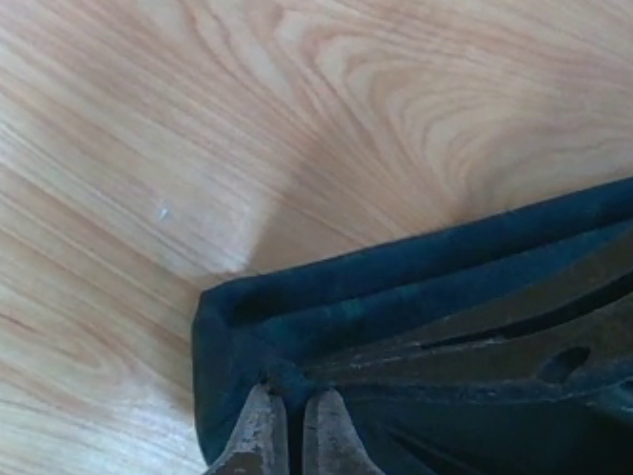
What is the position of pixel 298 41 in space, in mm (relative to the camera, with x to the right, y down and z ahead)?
(-4, -43, 188)

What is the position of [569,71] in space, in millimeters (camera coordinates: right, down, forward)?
(64, -42, 215)

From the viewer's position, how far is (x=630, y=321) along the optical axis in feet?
0.42

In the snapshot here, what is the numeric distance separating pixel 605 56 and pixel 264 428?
0.15 meters

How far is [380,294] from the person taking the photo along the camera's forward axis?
19.8 cm

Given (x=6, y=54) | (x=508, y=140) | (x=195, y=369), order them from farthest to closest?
1. (x=508, y=140)
2. (x=195, y=369)
3. (x=6, y=54)

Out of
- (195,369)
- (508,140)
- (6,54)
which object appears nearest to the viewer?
(6,54)

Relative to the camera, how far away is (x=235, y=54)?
183mm

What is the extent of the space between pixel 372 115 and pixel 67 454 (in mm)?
105

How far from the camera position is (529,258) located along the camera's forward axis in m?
0.21

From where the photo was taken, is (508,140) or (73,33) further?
(508,140)

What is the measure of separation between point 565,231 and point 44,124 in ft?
0.43

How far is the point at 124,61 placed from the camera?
6.90 inches

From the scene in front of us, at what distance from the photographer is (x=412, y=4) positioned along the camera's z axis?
197 mm

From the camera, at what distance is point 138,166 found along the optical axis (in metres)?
0.18

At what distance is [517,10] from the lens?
207 mm

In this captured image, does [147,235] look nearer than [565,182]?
Yes

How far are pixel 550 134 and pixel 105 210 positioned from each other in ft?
0.37

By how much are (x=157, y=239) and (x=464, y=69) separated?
85 mm

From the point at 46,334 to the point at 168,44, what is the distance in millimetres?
68

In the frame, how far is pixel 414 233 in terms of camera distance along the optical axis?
206 mm

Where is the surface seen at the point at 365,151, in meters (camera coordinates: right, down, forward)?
(0.011, -0.020, 0.198)
